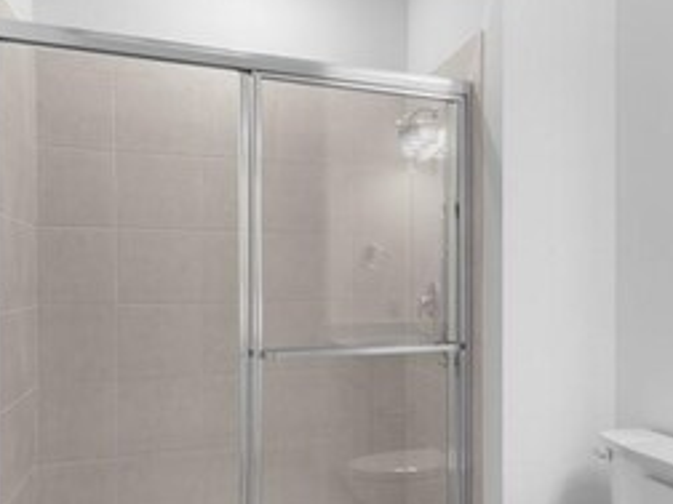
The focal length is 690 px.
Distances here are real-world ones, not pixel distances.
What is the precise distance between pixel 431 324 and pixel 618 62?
1.14m

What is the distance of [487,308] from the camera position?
91.5 inches

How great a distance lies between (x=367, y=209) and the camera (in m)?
2.53

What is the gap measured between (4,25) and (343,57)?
4.60ft

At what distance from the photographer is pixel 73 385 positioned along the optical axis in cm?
270

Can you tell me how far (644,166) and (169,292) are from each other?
1747mm

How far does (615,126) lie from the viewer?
231cm

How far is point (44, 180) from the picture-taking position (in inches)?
104

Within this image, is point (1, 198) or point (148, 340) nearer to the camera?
point (1, 198)

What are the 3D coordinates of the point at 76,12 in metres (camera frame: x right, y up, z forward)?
(-0.93, 0.89, 2.96)

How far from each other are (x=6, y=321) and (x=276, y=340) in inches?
30.6

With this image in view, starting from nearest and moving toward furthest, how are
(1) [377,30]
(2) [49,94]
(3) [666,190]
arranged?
1. (3) [666,190]
2. (2) [49,94]
3. (1) [377,30]

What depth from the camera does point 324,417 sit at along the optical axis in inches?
99.2

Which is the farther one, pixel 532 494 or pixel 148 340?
pixel 148 340

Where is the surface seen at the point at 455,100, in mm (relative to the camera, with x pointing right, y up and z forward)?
(457, 549, 2518)

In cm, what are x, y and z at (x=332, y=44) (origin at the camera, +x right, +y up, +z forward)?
(3, 91, 320)

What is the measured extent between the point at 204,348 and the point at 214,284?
0.80ft

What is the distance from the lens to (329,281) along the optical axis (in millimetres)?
2484

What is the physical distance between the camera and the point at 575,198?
2275mm

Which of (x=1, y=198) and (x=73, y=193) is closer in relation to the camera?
(x=1, y=198)

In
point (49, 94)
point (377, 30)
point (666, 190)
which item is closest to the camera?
point (666, 190)

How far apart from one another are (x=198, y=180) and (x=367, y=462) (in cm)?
120

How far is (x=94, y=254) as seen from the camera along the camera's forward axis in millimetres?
2699
